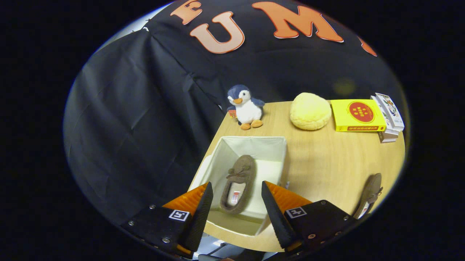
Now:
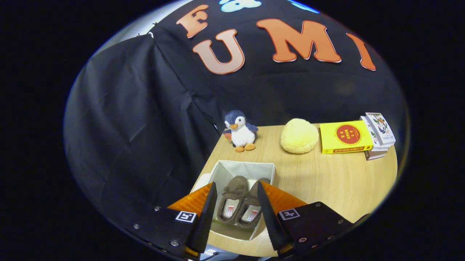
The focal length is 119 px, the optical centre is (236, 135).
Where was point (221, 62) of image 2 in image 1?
[220, 42]
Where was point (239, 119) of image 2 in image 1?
[244, 93]
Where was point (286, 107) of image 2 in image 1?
[293, 83]
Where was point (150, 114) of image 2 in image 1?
[151, 100]
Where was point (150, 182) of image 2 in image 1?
[154, 169]
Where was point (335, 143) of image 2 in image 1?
[349, 120]
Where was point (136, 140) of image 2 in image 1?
[137, 127]
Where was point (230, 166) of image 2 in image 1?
[234, 143]
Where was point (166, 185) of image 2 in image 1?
[171, 172]
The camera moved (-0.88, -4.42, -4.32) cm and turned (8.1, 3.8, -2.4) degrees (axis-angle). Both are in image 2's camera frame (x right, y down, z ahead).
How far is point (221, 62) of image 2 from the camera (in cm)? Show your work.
In image 1: (220, 42)
Lens distortion: too large to triangulate
Depth ≈ 57.4 cm
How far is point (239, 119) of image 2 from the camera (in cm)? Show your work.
In image 1: (244, 93)
Lens distortion: too large to triangulate
Depth ≈ 52.7 cm
